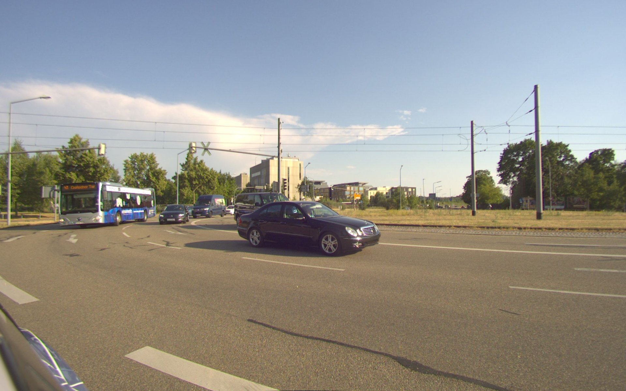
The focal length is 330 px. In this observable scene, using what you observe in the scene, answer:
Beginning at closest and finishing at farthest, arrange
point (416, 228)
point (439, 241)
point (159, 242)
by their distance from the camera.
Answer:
point (439, 241) → point (159, 242) → point (416, 228)

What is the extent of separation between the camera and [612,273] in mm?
6312

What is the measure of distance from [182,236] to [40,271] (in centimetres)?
840

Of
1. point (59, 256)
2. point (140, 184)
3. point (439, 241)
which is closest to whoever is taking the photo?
point (59, 256)

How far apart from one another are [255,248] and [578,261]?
8.48 metres

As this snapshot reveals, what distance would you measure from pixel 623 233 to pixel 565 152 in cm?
7969

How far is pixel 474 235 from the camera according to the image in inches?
513

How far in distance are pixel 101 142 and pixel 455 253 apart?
69.7ft

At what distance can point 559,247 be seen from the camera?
9.79m

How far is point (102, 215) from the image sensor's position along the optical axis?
21.3 m

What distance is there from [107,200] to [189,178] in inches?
1283

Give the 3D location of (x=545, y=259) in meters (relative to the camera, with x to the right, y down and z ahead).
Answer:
(5.68, 1.52, 7.78)

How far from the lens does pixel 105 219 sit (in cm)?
2162

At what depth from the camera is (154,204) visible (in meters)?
31.9

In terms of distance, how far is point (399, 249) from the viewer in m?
9.74

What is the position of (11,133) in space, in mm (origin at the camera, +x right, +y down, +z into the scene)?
(-23598, -4702, 25849)

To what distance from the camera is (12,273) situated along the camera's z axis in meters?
7.14

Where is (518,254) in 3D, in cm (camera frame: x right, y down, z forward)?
(554, 155, 858)

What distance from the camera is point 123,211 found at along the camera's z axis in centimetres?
2439

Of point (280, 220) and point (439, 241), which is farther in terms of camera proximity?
point (439, 241)

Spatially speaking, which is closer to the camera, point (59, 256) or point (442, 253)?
point (442, 253)

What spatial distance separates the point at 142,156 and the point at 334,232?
46.4 m
